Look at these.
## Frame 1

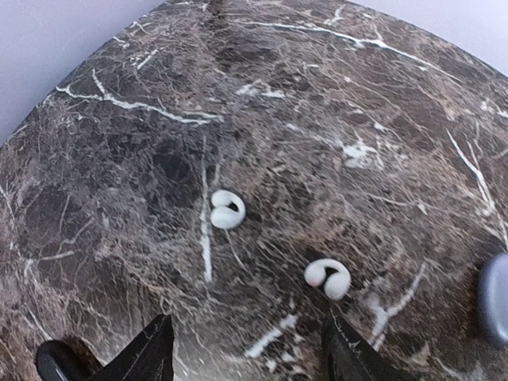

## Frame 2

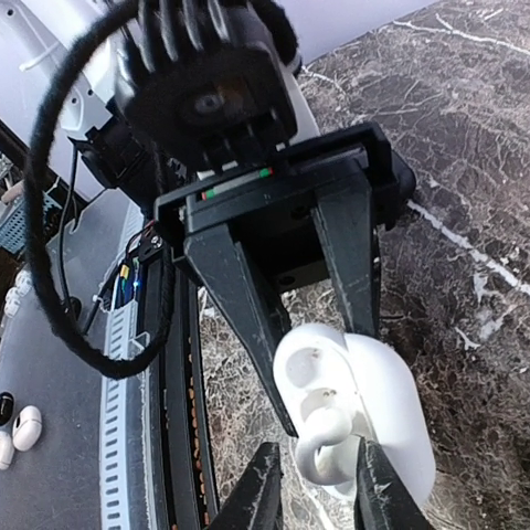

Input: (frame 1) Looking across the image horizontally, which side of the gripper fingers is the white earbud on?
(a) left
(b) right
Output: (b)
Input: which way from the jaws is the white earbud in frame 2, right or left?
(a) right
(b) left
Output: (b)
